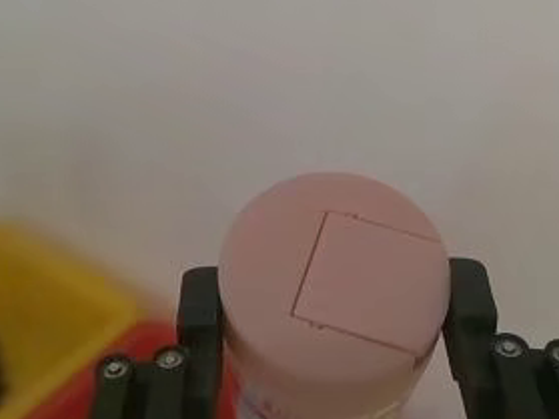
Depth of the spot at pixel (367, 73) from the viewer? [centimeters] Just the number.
35.9

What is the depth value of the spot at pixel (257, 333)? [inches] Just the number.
6.2

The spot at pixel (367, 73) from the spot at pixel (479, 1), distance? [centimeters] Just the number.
7.3

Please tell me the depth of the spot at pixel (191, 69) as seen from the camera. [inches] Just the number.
17.4

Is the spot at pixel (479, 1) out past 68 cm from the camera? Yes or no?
No.

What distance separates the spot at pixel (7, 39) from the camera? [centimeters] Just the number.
55.6

